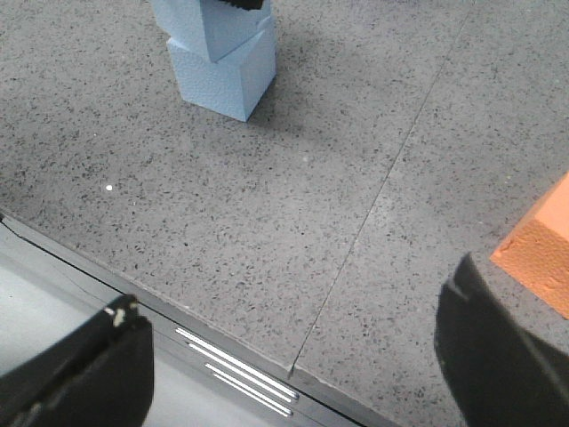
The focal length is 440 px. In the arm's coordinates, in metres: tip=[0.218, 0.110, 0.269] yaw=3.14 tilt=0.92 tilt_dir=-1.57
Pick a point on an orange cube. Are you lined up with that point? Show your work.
Orange cube: at (532, 253)
Going straight down, the gripper lands at: (294, 407)
Gap right in the image ≈ 0.144 m
Gap up in the image ≈ 0.078 m
Image right, in the arm's axes = (cos(yaw), sin(yaw)) = (cos(3.14), sin(3.14)) = (-1.000, 0.002)
Image up, in the arm's axes = (-sin(yaw), cos(yaw)) = (-0.002, -1.000)
Move = gap right × image right + gap up × image up = 0.144 × (-1.000, 0.002) + 0.078 × (-0.002, -1.000) = (-0.144, -0.078) m
New position = tip + move = (0.218, 0.110) + (-0.144, -0.078) = (0.074, 0.032) m
Distance to move = √((-0.144)² + (-0.078)²) = 0.164 m
Lined up (within 0.02 m)? 0.164 ≥ 0.02, so no
